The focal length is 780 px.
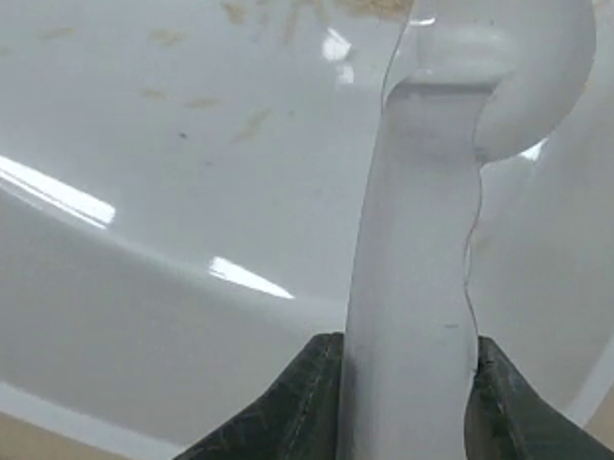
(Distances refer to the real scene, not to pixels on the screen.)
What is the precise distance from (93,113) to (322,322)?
107mm

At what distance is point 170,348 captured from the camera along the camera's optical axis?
9.99 inches

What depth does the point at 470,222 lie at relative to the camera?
145mm

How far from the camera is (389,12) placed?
270mm

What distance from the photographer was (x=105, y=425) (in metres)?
0.215

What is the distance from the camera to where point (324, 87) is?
0.275 meters

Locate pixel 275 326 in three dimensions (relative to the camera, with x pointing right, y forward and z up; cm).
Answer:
(-1.1, 28.2, -3.5)

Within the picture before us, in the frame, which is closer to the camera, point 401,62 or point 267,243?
point 401,62

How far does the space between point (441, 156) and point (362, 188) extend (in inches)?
5.06

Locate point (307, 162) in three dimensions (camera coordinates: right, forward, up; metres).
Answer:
(0.001, 0.279, 0.024)

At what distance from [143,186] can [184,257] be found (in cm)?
2.8

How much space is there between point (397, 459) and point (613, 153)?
0.560 feet

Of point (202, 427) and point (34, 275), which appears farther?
point (34, 275)

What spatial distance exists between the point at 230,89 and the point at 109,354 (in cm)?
9.8

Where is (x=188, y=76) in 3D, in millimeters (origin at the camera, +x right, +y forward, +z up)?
(-40, 275, 52)

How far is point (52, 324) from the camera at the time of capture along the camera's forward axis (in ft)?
0.792

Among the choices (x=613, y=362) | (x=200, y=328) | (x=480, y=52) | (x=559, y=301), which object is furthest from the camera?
(x=200, y=328)

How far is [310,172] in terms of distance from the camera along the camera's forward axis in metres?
0.279

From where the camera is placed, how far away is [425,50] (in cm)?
16.0

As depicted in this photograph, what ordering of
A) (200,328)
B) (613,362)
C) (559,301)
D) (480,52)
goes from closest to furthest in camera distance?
1. (480,52)
2. (613,362)
3. (559,301)
4. (200,328)

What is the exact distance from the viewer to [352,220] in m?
0.282

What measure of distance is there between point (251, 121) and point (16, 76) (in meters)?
0.079

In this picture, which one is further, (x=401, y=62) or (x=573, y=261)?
(x=573, y=261)
